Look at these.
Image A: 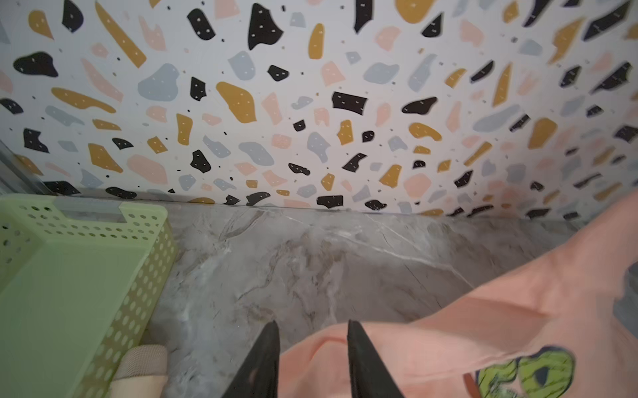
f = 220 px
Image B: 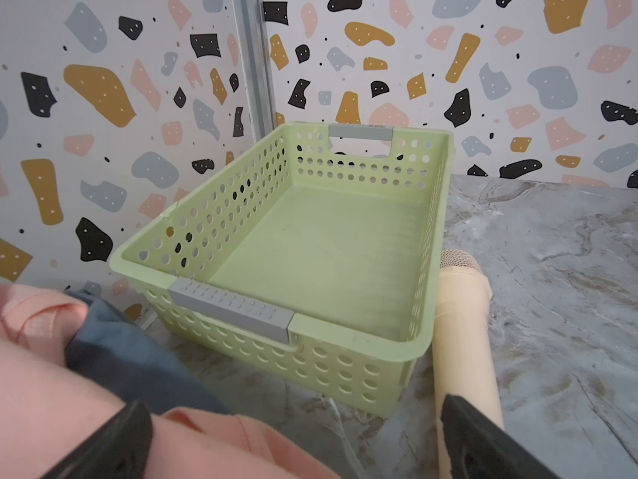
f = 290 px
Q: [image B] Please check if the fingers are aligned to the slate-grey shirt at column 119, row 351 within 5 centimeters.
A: No
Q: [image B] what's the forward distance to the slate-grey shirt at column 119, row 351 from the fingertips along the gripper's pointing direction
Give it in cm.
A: Approximately 5.0 centimeters.
